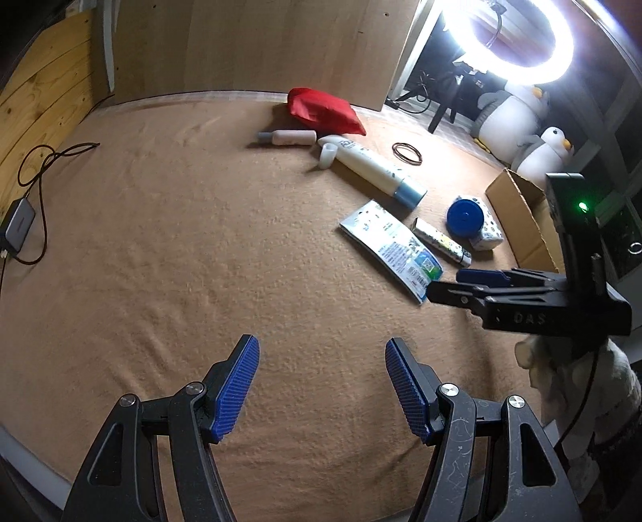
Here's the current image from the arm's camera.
The distance from the camera to the spot at (479, 278) exceeds that to the spot at (265, 472) by 8.7 cm.
Judging by eye, the spot at (171, 239) is 19.0 cm from the camera.
From the viewpoint of this photo, the spot at (454, 133) is 46.8 cm away.
